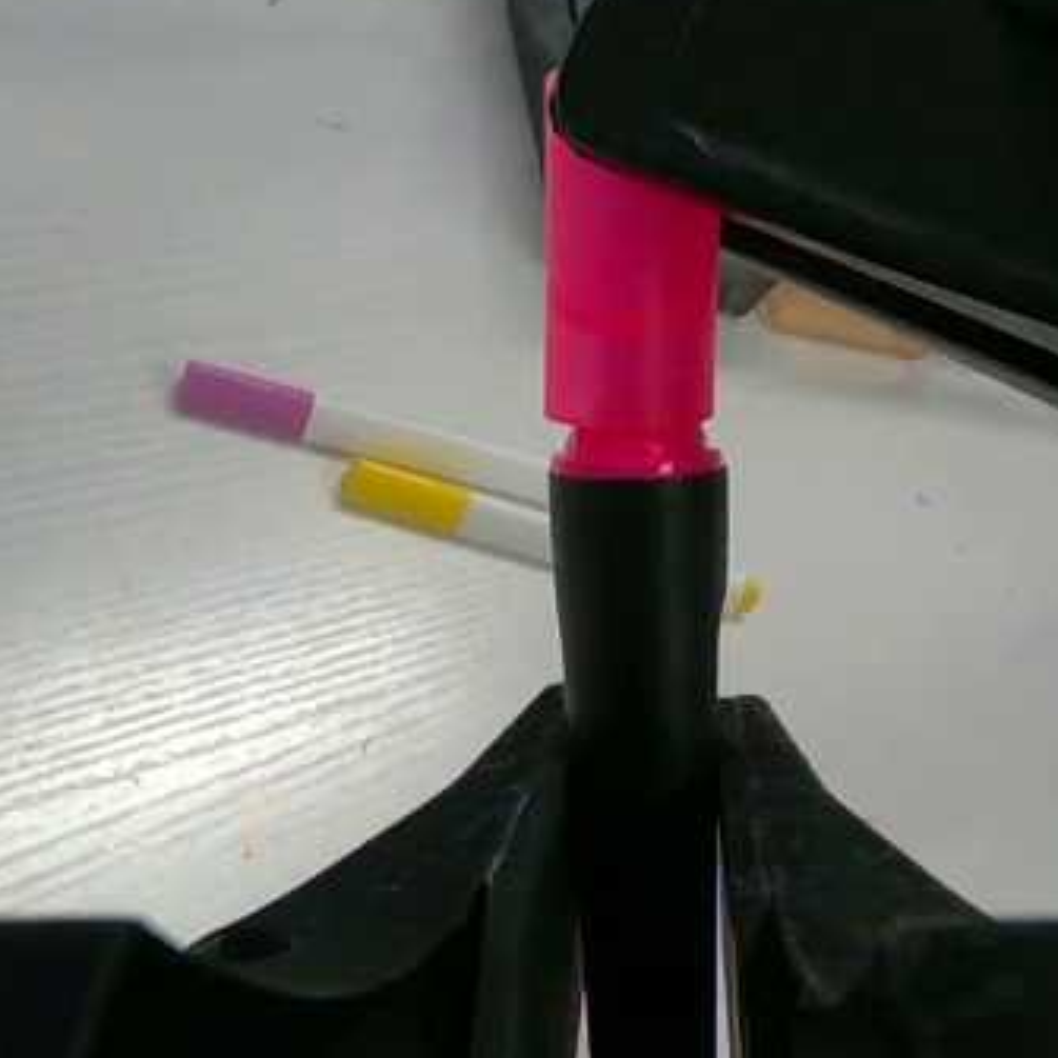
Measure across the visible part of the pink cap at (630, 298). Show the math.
Physical size ≈ 1.5 cm
Edge pixels: (547, 298), (715, 298)
Size in the image = 715 - 547 = 168 px
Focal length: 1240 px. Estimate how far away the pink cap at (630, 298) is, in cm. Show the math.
Depth = focal length · physical size / size in the image = 1240 · 1.5 / 168 = 11.1 cm
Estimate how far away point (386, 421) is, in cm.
31.7
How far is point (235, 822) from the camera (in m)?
0.26
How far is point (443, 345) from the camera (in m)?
0.35
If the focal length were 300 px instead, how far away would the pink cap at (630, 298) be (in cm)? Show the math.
Depth = focal length · physical size / size in the image = 300 · 1.5 / 168 = 2.7 cm
